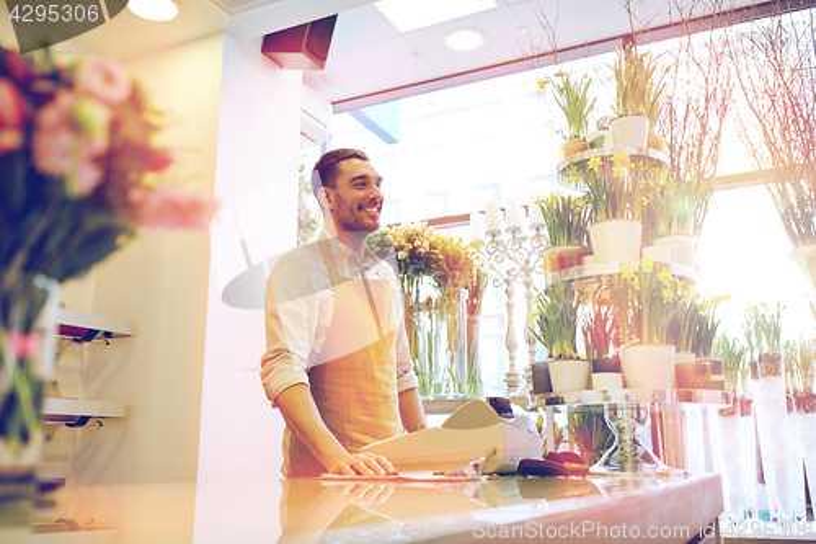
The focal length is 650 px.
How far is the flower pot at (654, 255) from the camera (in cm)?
153.7
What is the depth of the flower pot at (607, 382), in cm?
141.0
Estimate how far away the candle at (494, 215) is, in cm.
270.7
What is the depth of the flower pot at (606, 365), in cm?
142.2
